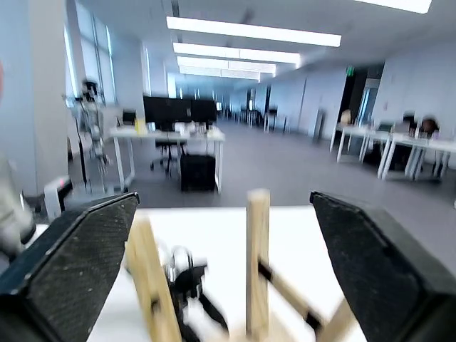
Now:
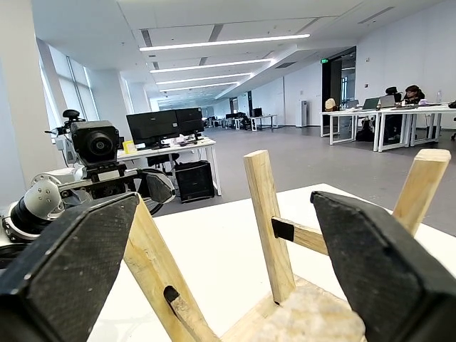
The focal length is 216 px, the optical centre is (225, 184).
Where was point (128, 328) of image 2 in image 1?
[120, 311]
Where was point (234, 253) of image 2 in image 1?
[221, 261]
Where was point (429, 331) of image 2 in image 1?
on the gripper
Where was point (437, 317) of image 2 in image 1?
on the gripper
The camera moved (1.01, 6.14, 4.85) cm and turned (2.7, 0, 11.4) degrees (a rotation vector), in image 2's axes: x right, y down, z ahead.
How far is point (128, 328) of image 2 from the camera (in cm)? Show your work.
Same point in image 1: (120, 311)
Lens distortion: small
Without the rotation = (120, 311) rotated by (-2.7, 0, -11.4) degrees = (146, 344)
Disparity in x = 146 - 128 = 18 px
Pixels from centre = 146 - 225 = -79 px
Depth = (focal length · move right - pixels from centre · move ahead) / disparity = (216 · 1.01 - (-79) · 4.85) / 18 = (218.16 - (-383.15)) / 18 = 601.31 / 18 = 33.4 cm
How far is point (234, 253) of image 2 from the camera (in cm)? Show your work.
Same point in image 1: (221, 261)
Lens distortion: small
Without the rotation = (221, 261) rotated by (-2.7, 0, -11.4) degrees = (238, 272)
Disparity in y = 272 - 253 = 19 px
Pixels from centre = 272 - 184 = 88 px
Depth = (focal length · move down - pixels from centre · move ahead) / disparity = (216 · 6.14 - 88 · 4.85) / 19 = (1326.24 - 426.8) / 19 = 899.44 / 19 = 47.3 cm
